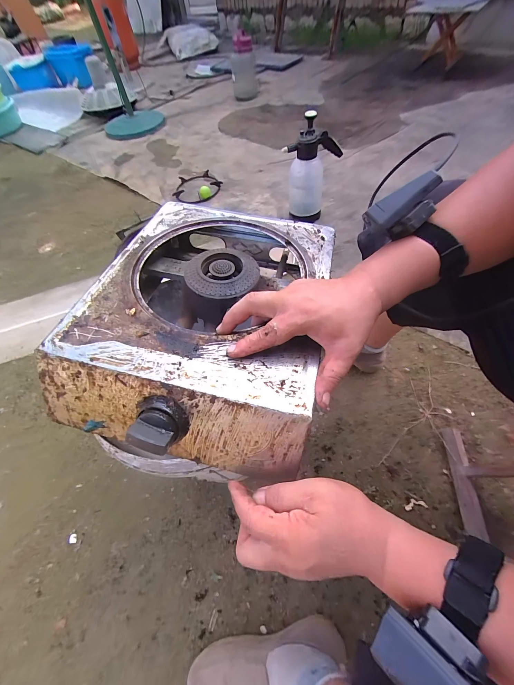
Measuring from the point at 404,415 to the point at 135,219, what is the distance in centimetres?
128.0

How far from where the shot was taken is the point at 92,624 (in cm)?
49.5

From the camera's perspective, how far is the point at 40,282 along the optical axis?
3.507 ft

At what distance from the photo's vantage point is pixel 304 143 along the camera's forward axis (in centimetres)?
85.1

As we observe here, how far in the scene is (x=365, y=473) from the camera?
59.7 centimetres

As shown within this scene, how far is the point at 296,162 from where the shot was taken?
91.3 cm

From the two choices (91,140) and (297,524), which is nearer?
(297,524)

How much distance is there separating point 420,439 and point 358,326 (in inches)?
20.36

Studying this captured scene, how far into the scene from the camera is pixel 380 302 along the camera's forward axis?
0.868ft

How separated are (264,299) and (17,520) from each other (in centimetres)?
77.8

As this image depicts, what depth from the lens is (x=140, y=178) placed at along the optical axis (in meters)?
1.377

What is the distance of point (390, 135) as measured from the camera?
1.336m

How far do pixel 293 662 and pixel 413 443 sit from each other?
44.8 cm

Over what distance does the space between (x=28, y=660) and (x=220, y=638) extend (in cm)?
34.4

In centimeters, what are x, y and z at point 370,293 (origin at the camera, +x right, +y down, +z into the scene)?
(11.3, -4.8, 26.5)

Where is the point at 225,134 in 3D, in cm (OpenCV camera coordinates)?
(-17.6, -115.9, 148.6)

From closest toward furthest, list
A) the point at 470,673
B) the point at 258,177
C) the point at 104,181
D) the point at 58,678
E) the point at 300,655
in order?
1. the point at 470,673
2. the point at 300,655
3. the point at 58,678
4. the point at 258,177
5. the point at 104,181

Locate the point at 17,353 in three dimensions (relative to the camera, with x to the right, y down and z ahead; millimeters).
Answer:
(-778, 36, 864)

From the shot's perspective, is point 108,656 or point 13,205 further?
point 13,205

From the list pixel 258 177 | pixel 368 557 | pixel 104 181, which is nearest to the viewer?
pixel 368 557

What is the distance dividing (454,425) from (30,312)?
4.457ft

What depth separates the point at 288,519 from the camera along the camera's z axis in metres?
0.226

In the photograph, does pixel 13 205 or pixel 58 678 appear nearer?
pixel 58 678
